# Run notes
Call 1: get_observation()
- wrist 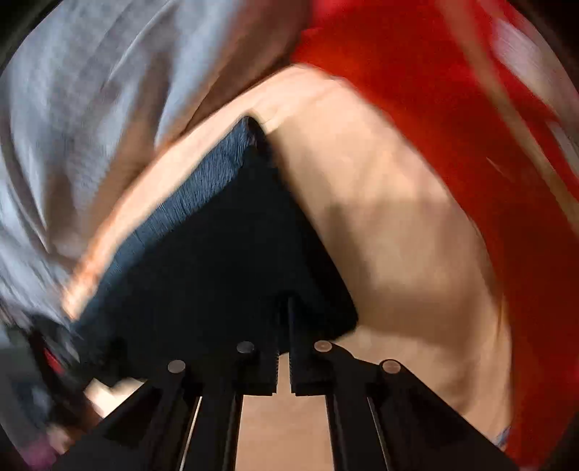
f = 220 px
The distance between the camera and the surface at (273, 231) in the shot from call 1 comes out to 146 mm.
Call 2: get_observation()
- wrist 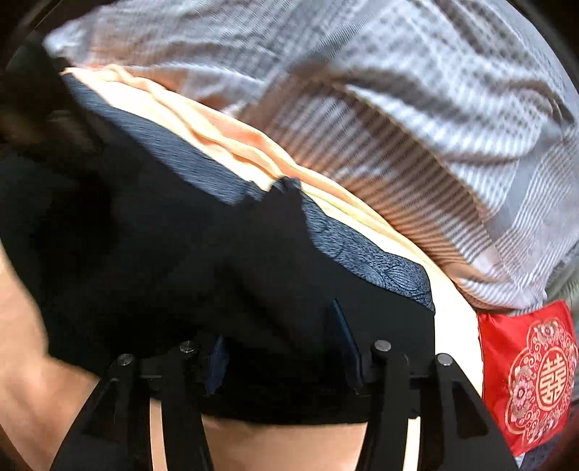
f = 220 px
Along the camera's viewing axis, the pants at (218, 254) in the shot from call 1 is 166 mm out.
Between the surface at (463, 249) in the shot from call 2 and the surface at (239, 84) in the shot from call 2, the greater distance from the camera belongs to the surface at (463, 249) in the shot from call 2.
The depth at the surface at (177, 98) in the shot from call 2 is 196 mm.
